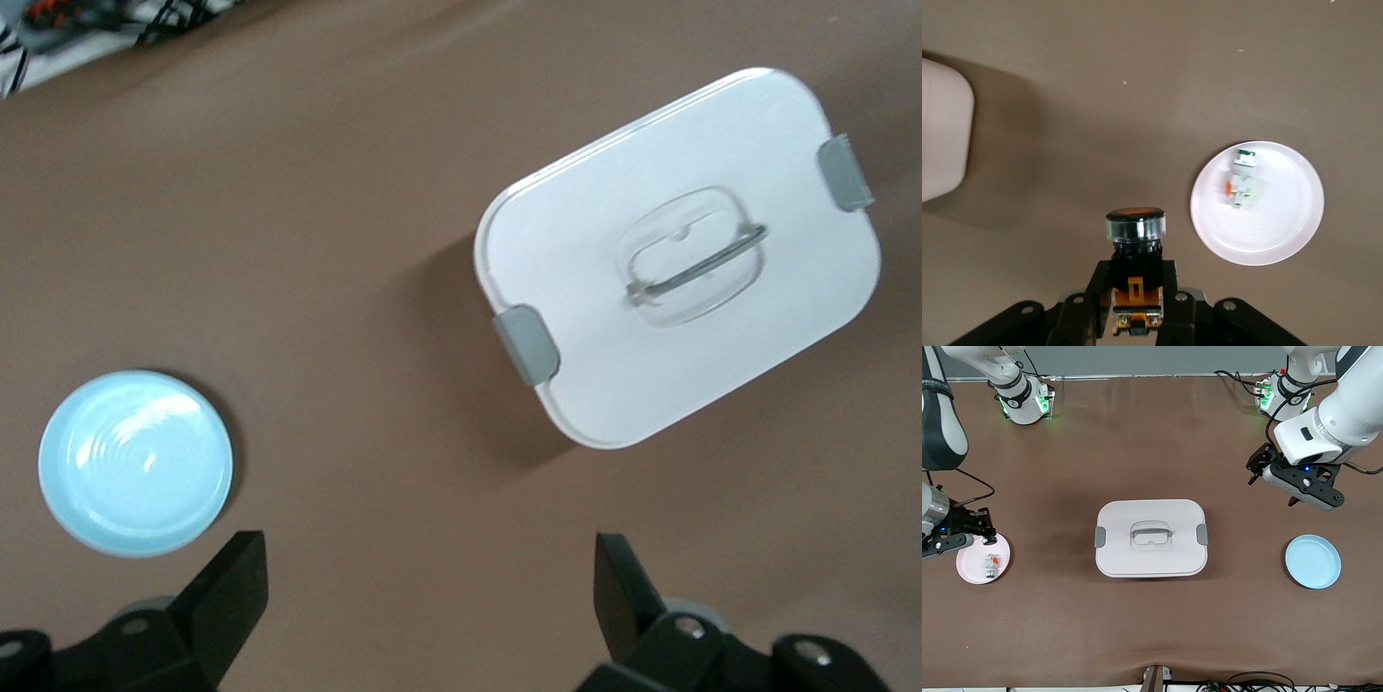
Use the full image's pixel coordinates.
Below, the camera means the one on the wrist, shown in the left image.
Longest visible extent of the white lidded box at 678,361? Roughly is fine.
=> approx. 339 millimetres
width of the white lidded box at 678,361? Roughly is fine.
=> approx. 241 millimetres
Estimate the distance between the camera and the white lidded box at 678,361. Roughly is fine.
=> approx. 473 millimetres
